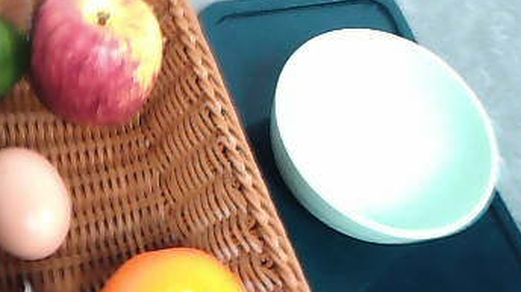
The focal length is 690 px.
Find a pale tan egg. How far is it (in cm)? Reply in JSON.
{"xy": [21, 192], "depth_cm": 33.3}
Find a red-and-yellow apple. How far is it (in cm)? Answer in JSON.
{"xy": [96, 37], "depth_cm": 34.7}
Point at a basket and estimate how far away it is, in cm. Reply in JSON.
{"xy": [167, 177], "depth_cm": 39.5}
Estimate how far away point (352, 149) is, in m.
0.456
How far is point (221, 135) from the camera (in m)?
0.366
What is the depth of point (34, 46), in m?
0.362
